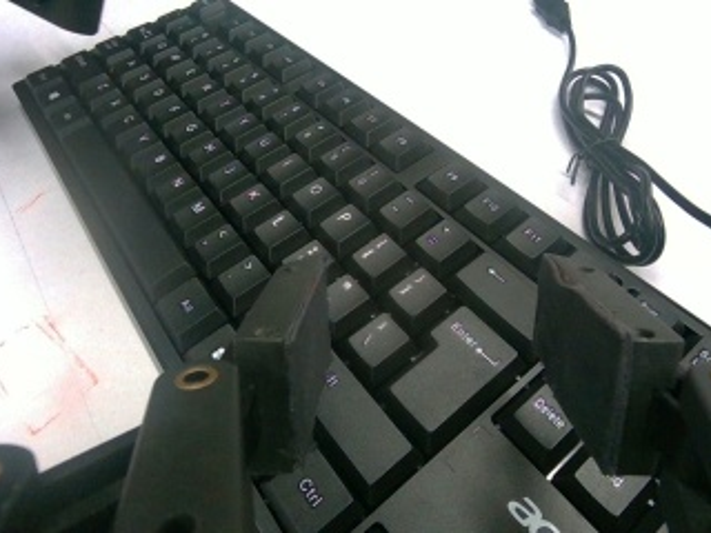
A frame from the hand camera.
Operator: Order the point at [632, 500] and the point at [169, 343] by distance to the camera: which is closest?
Robot: The point at [632, 500].
Operator: The point at [676, 503]: more than 2.6 centimetres from the lens or not?
Robot: Yes.
Operator: What's the z-distance of the point at [181, 420] from the camera? A rough figure will do. Write numbers in words.
Robot: Six centimetres.
Operator: I'm trying to figure out if the point at [232, 29] or the point at [412, 180] is closer to the camera. Which?
Robot: The point at [412, 180].
Operator: What distance separates the point at [632, 500] from the point at [169, 343]? A rough figure will do. Write numbers in words.
Robot: Thirteen centimetres.
Operator: Estimate the true distance between the point at [181, 420] and the point at [232, 29]. A rough figure will do. Write numbers in words.
Robot: Twenty-five centimetres.
